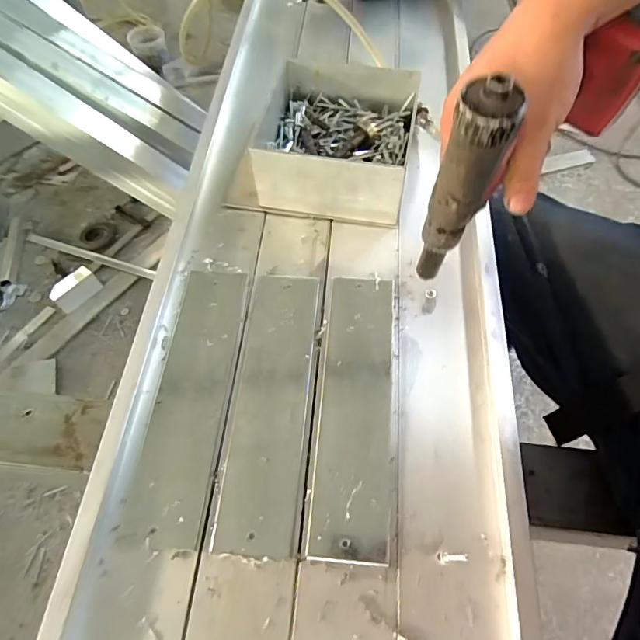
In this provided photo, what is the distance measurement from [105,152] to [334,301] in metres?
0.813

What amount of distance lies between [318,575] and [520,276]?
0.359 m

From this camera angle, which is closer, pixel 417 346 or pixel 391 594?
pixel 391 594

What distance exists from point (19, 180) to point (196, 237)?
1097 millimetres

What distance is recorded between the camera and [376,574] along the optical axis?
0.332m

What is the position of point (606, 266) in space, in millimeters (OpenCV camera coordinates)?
(270, -50, 442)

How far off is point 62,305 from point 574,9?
1.090 metres

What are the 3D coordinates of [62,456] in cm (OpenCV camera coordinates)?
(-26.4, 14.0, 48.1)

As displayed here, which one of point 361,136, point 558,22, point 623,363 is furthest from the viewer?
point 361,136

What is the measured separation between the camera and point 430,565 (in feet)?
1.095

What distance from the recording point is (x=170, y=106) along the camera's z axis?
1.133 meters

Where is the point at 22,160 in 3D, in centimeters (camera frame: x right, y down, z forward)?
(-85.4, -45.9, 135.2)

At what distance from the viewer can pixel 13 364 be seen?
101.1cm

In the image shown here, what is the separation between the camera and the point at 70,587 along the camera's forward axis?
32.9 cm

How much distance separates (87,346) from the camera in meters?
1.024

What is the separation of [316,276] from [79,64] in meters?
0.912

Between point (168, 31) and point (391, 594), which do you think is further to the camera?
point (168, 31)

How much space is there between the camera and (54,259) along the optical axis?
46.22 inches

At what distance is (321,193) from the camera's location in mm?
473

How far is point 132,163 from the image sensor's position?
102.5 cm

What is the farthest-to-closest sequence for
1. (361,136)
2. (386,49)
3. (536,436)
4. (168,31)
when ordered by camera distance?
(168,31), (536,436), (386,49), (361,136)

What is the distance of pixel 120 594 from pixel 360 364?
0.247 m
